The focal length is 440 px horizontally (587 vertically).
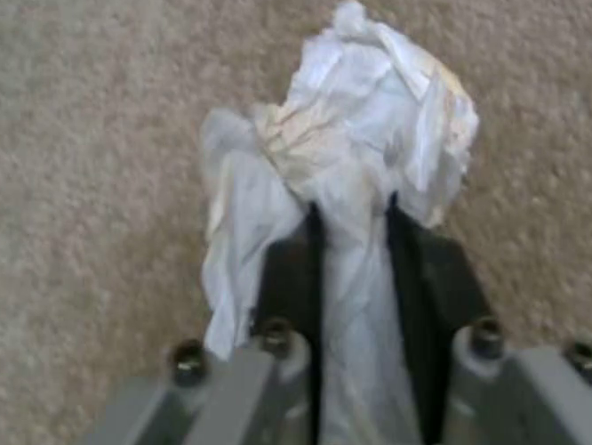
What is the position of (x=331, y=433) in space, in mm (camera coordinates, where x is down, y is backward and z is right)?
(38, -102, 9)

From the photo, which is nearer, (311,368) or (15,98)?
(311,368)

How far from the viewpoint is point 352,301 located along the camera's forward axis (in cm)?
10.8

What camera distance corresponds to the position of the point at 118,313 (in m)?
0.13

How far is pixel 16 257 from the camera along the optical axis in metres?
0.14

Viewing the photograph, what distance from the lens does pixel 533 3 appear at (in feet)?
0.45

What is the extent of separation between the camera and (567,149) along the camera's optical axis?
118 mm

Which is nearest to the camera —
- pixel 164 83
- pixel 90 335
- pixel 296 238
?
pixel 296 238

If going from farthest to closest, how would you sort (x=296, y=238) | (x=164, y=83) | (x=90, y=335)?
(x=164, y=83) > (x=90, y=335) > (x=296, y=238)

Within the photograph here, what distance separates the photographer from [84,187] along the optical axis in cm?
14.8

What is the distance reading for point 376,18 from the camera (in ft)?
0.49

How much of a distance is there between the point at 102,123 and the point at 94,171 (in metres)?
0.01

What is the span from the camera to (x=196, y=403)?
0.245 feet

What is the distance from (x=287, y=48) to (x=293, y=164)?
1.76 inches

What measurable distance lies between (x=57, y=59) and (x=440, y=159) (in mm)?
147

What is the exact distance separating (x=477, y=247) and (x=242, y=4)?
0.11m

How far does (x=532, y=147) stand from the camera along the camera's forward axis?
12.1 centimetres

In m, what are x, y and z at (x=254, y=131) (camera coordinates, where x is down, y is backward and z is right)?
(-0.020, -0.129, -0.012)

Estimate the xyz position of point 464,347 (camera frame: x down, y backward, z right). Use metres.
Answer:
(0.017, -0.077, 0.031)

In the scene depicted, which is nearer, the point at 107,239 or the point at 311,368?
the point at 311,368

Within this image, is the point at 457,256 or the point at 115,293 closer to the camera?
the point at 457,256

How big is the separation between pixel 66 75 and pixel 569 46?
0.17 m
